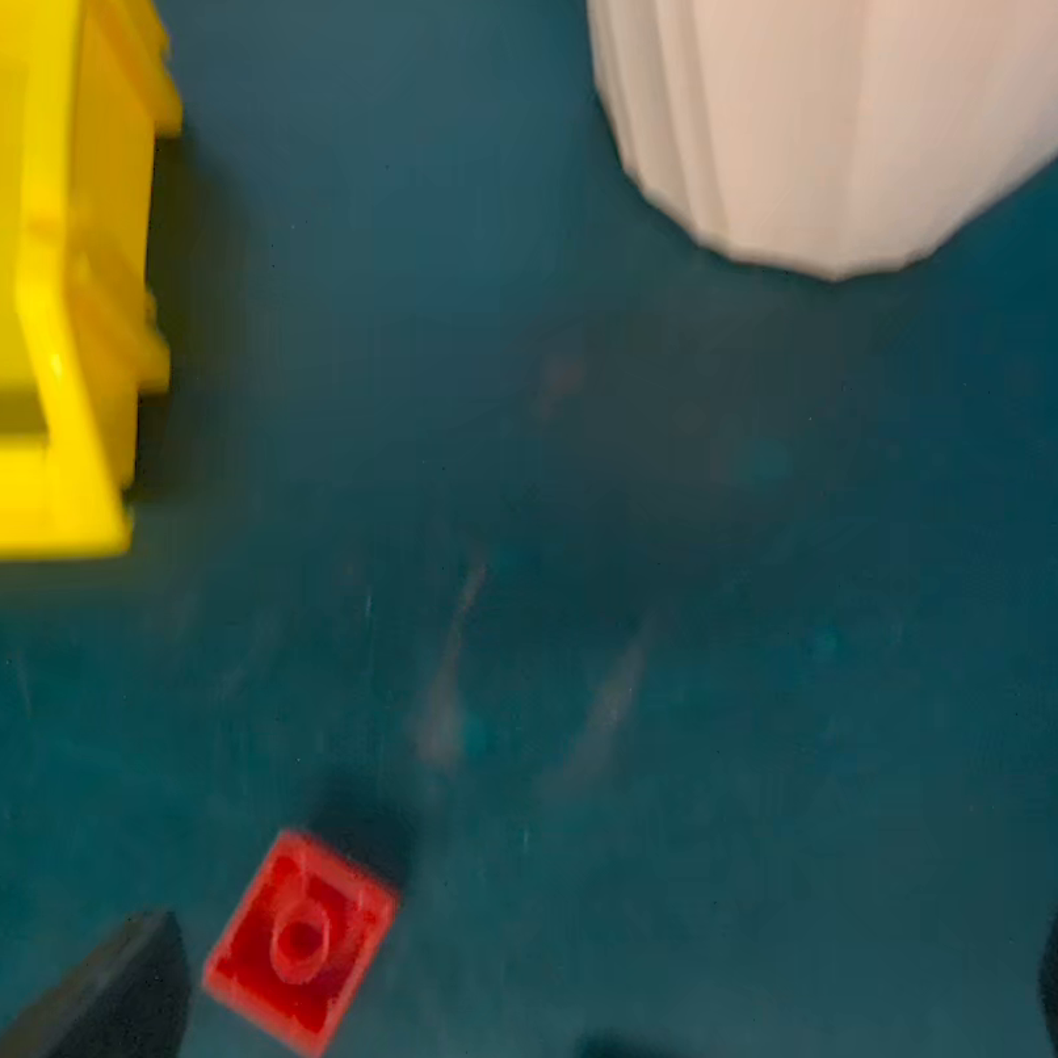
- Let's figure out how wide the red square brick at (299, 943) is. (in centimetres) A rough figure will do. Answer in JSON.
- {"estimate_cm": 3}
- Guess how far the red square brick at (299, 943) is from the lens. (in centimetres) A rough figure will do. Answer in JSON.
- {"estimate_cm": 22}
